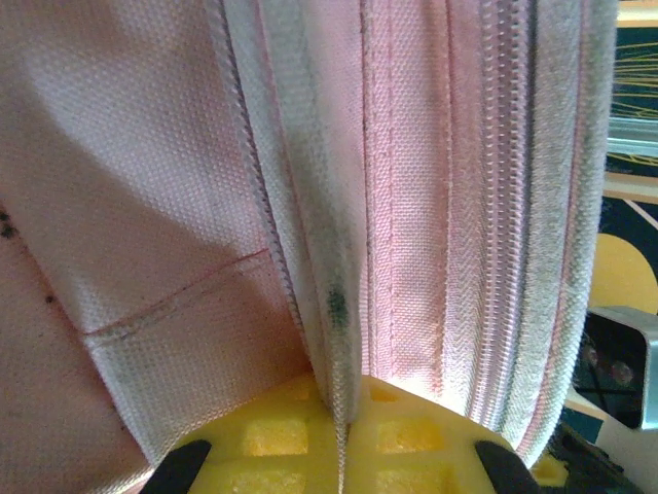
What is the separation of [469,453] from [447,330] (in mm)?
39

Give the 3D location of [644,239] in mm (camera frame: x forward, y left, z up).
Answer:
(648, -511, 16)

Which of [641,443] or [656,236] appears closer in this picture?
[641,443]

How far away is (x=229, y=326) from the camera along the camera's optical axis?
0.080 m

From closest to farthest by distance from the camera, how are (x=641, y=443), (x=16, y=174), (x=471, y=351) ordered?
(x=16, y=174) → (x=471, y=351) → (x=641, y=443)

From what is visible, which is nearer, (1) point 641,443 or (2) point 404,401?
(2) point 404,401

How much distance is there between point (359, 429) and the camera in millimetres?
68

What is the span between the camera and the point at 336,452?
0.203 feet

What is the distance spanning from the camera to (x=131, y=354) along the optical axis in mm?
74

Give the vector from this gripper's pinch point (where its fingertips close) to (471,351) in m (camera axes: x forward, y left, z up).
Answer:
(0.002, -0.033, 0.010)

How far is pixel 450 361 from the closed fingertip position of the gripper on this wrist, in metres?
0.030

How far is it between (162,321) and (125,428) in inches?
0.93

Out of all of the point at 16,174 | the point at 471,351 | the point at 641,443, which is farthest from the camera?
the point at 641,443

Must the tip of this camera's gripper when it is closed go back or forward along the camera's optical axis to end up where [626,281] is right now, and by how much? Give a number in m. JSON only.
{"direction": "forward", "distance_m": 0.554}

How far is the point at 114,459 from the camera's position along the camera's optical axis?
0.263 ft

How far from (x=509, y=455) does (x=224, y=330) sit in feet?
0.175

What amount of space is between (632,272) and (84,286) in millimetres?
786

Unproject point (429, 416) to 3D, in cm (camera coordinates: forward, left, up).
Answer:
(7.2, -1.8, -3.0)

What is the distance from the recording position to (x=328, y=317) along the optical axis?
0.235 feet

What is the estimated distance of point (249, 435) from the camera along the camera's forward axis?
67mm

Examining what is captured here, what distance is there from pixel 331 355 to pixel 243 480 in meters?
0.025

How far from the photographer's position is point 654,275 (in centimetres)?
63.5

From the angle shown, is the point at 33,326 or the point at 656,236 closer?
the point at 33,326

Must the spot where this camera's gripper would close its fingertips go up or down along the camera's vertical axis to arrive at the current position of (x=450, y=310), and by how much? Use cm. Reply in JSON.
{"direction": "up", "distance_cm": 2.0}

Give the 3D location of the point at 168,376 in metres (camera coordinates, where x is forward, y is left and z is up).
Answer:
(0.078, 0.031, -0.024)

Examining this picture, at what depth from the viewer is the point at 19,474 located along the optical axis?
7.4 cm

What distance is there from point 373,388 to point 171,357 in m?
0.041
